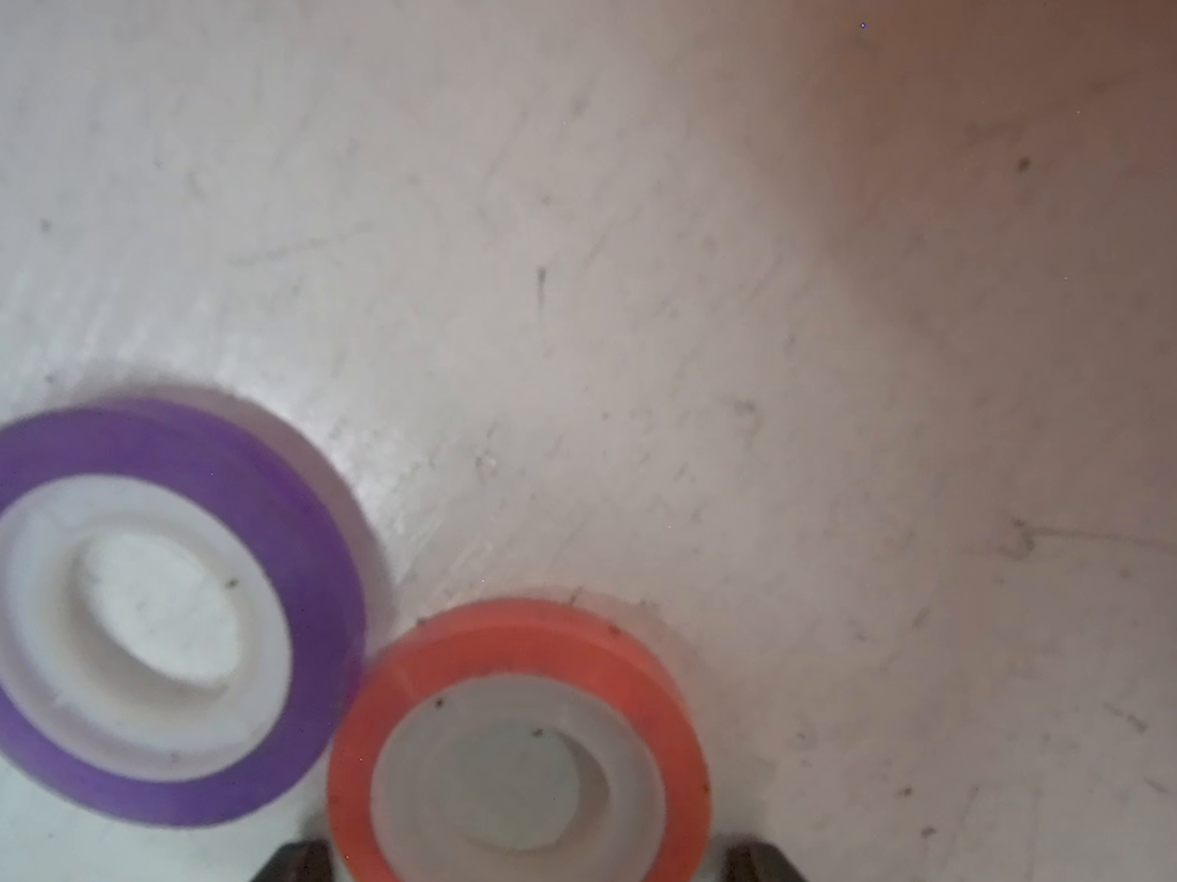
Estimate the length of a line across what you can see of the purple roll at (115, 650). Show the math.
Physical span ≈ 5.7 cm
Opposite edges: (47, 786), (232, 423)
Span in the image = sqrt((232 - 47)^2 + (786 - 423)^2) = 407 px
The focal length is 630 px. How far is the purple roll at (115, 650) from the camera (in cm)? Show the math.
Depth = focal length * physical span / span in the image = 630 * 5.7 / 407 = 8.8 cm
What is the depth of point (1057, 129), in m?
0.068
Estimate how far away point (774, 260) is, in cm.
7.2
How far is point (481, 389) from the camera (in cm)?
7.7
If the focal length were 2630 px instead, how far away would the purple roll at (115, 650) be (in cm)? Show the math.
Depth = focal length * physical span / span in the image = 2630 * 5.7 / 407 = 36.8 cm
